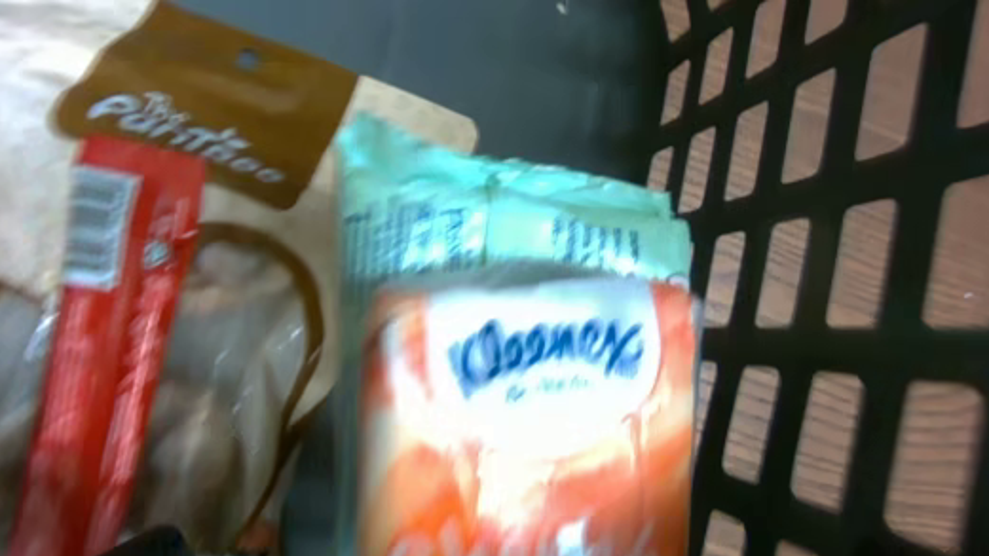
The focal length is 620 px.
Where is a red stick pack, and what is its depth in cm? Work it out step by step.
Position in the image: (135, 202)
Endpoints: (51, 362), (155, 380)
Apparent size = √((155 − 51)² + (380 − 362)²) = 106 px
Actual size ≈ 2.7 cm
Depth = focal length × actual size / apparent size = 620 × 2.7 / 106 = 15.8 cm
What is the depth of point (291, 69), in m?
0.206
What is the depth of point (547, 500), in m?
0.093
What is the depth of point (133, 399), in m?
0.170
